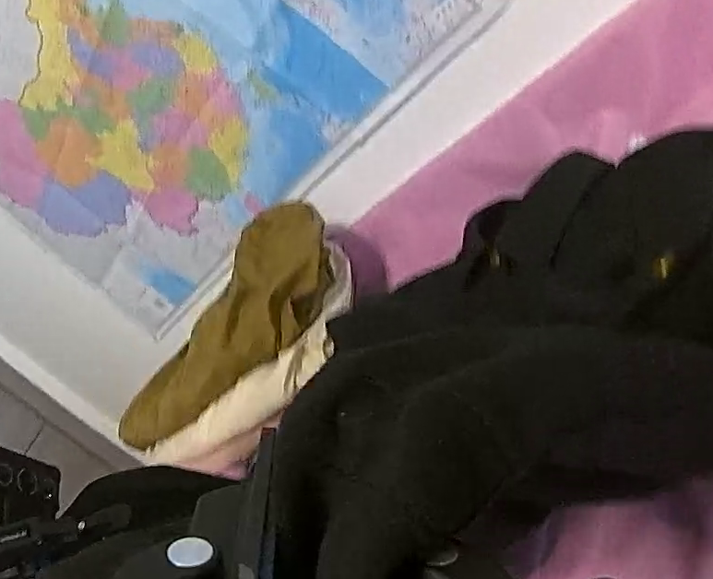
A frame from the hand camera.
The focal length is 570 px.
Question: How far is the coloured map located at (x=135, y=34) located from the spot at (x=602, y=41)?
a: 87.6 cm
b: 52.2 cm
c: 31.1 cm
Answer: b

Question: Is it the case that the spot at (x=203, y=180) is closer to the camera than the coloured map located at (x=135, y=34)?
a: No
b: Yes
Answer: a

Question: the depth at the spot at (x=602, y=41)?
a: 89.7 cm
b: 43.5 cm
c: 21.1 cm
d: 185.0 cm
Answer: b

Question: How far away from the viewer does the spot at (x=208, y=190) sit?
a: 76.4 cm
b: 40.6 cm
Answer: a

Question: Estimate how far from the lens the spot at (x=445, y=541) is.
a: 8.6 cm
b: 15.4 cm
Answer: a

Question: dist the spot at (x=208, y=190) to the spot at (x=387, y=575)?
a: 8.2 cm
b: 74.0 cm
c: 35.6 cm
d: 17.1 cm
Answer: b

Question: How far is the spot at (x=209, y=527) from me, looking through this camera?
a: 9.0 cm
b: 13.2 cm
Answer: a

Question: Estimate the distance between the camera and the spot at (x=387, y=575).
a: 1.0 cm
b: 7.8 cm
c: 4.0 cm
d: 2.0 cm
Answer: b

